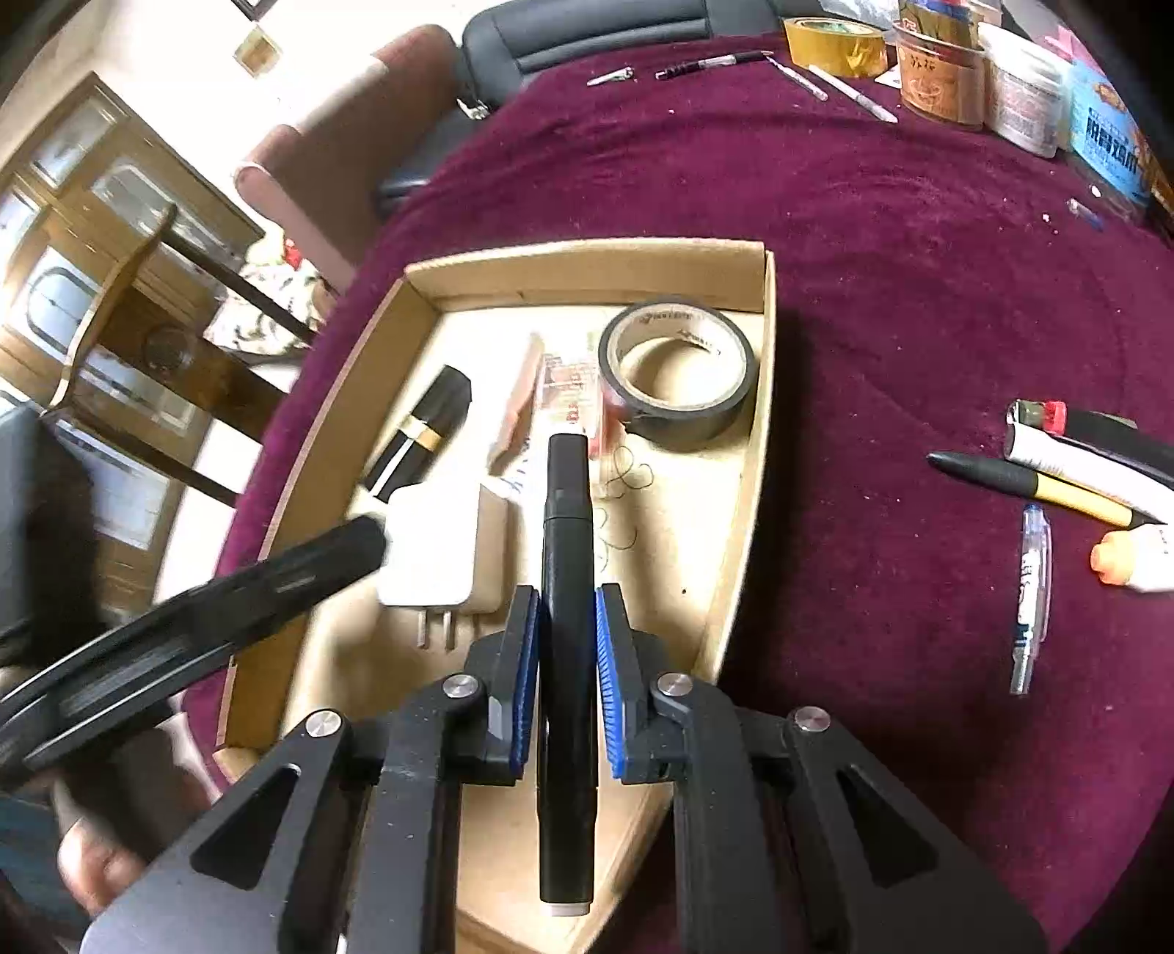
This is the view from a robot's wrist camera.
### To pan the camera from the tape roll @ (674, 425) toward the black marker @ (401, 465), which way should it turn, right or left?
left

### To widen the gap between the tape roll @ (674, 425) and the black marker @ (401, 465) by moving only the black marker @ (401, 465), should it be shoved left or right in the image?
left

